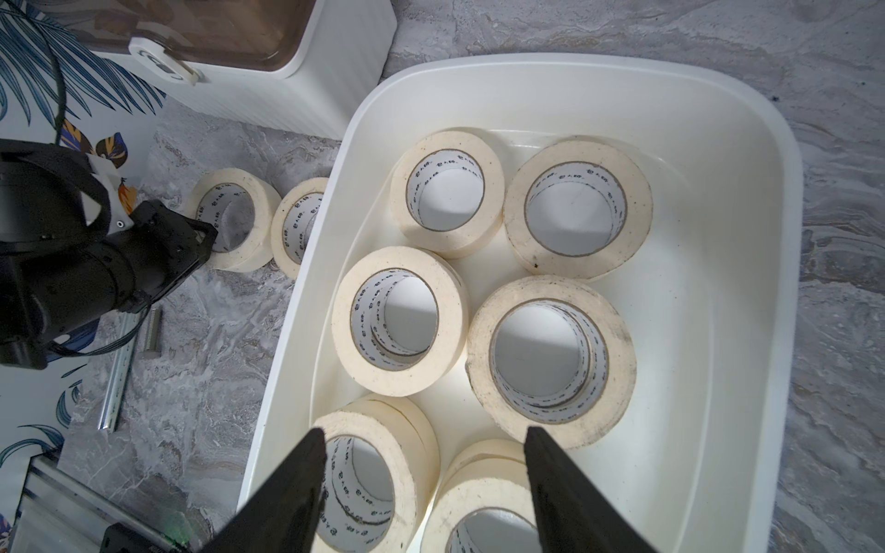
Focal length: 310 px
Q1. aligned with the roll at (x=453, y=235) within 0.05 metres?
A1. yes

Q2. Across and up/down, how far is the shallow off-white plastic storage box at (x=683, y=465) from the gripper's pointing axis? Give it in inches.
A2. 7.4 inches right, then 5.3 inches down

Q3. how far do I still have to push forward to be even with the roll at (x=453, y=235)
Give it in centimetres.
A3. around 22.0 centimetres

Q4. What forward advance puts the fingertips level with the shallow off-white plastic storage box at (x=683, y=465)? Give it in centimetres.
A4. around 8.4 centimetres

